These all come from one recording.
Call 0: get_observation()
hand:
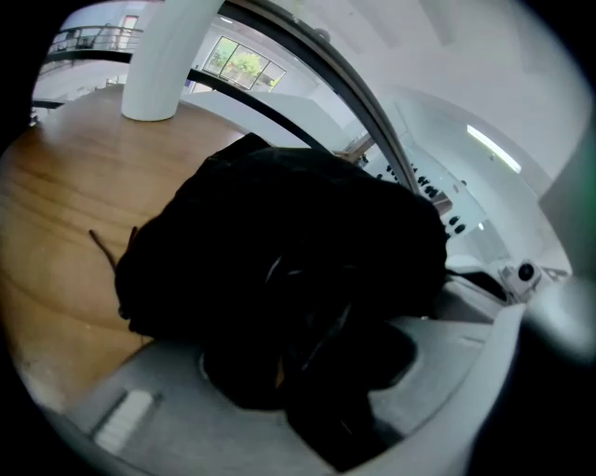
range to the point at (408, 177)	59.0 centimeters
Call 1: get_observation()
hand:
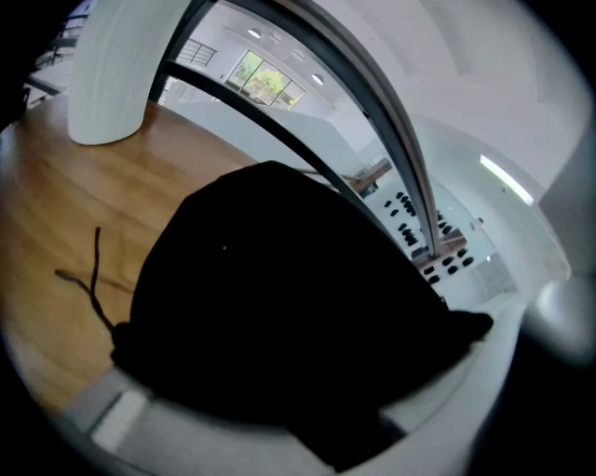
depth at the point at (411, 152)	29.0 centimeters
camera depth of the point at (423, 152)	29.6 centimeters
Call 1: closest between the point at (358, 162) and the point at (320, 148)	The point at (320, 148)
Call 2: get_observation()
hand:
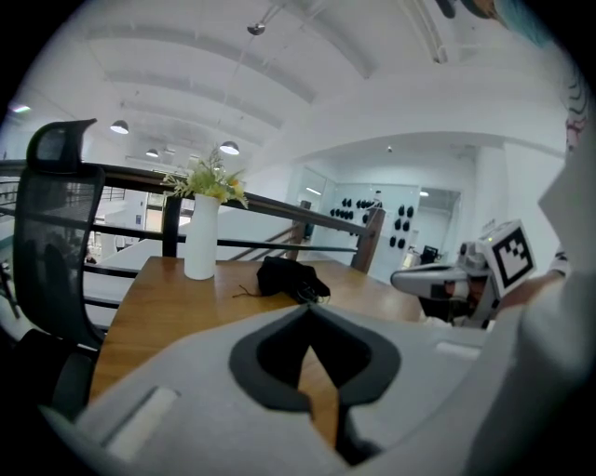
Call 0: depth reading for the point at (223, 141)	20.4 centimeters
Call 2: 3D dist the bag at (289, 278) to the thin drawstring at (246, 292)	14.2 centimeters
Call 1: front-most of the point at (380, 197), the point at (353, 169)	The point at (353, 169)
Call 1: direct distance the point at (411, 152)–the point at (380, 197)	384.0 centimeters
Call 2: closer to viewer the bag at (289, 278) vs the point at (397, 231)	The bag at (289, 278)
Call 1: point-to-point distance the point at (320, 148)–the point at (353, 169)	63.0 centimeters
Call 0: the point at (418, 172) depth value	266.4 centimeters
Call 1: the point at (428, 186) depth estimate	37.7 centimeters
